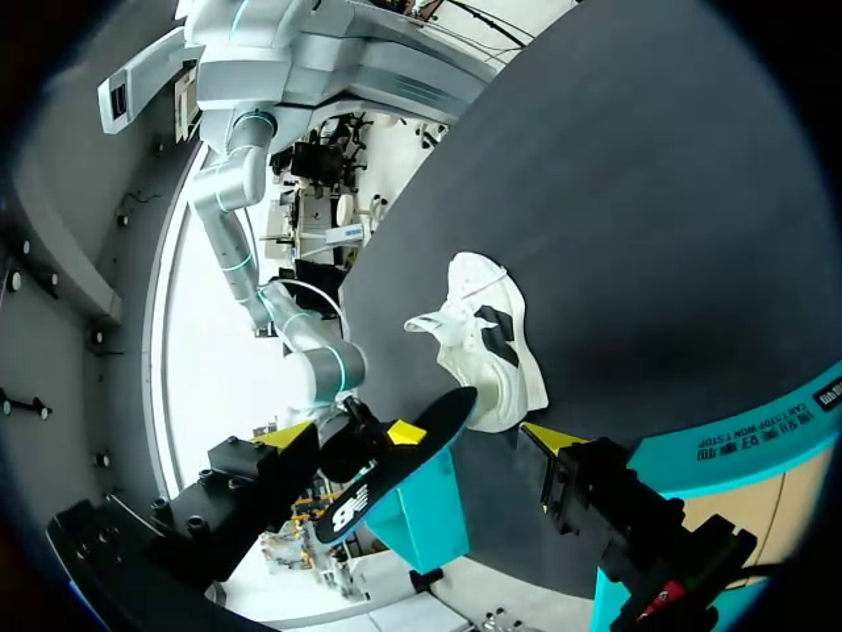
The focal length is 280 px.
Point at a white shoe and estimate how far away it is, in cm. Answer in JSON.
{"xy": [478, 325], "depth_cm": 37.8}
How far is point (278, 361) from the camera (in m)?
2.97
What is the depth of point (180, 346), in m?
2.38
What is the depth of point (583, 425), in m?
0.31
